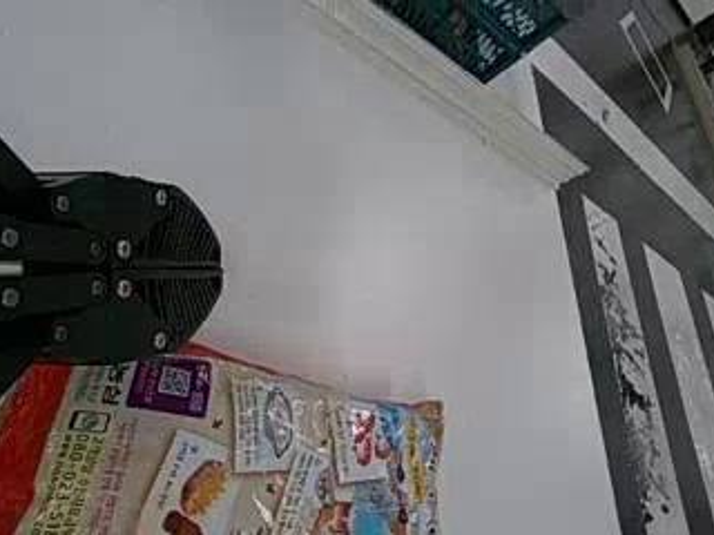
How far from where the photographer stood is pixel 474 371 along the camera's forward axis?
38.0 cm

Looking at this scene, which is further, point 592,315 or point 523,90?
point 592,315

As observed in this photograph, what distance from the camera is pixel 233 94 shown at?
0.327 m

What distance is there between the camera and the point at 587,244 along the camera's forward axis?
2504mm

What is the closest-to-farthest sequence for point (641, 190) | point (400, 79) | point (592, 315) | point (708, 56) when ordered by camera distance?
point (400, 79), point (592, 315), point (641, 190), point (708, 56)

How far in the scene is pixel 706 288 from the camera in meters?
3.625

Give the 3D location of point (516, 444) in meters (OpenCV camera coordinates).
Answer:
(0.127, 0.141, 0.381)

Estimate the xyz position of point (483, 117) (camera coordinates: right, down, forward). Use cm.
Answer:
(13.3, -15.9, 50.7)

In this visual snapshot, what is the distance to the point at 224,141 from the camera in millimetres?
309

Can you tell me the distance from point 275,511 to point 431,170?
0.325 metres

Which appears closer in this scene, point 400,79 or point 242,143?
point 242,143

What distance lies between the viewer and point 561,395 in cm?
44.4

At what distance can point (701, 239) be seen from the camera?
4096 millimetres

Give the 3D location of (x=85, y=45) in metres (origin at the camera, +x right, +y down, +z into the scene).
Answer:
(-0.152, -0.125, 0.274)

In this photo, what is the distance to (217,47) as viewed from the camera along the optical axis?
0.334 meters

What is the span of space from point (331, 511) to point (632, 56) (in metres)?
5.933

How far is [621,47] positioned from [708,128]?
242.8cm

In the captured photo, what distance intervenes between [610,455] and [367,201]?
2.013m

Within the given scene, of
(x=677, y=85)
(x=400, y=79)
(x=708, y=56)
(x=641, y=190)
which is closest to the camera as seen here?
(x=400, y=79)

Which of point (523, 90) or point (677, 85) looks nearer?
point (523, 90)

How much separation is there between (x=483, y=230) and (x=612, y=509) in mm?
280

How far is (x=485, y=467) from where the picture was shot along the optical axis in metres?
0.351

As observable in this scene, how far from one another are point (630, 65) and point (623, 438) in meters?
4.130
